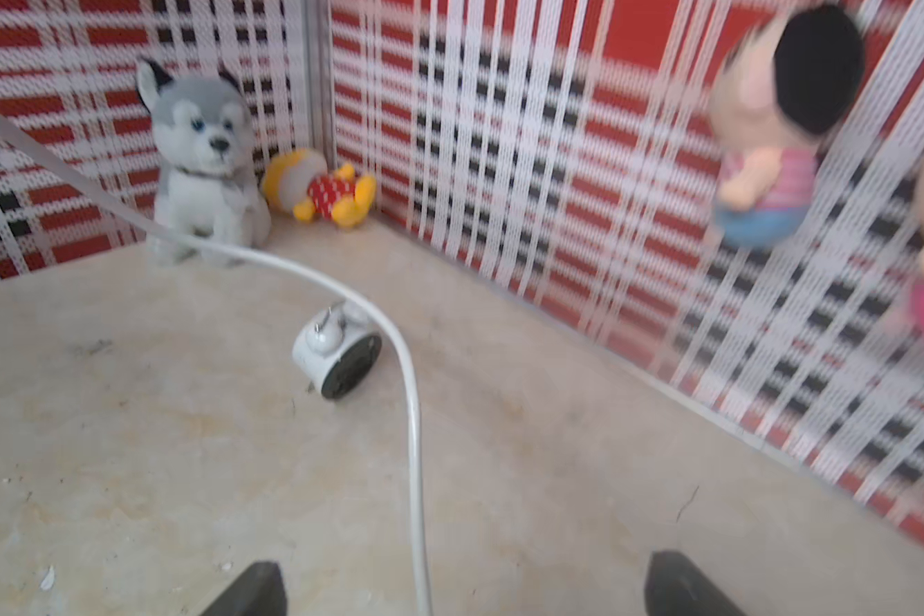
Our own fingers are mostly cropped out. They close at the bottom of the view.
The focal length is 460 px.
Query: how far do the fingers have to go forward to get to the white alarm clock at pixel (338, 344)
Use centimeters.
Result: Estimated 32.6 cm.
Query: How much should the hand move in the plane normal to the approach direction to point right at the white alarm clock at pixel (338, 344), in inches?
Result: Move the gripper 4.7 in to the left and 4.6 in down.
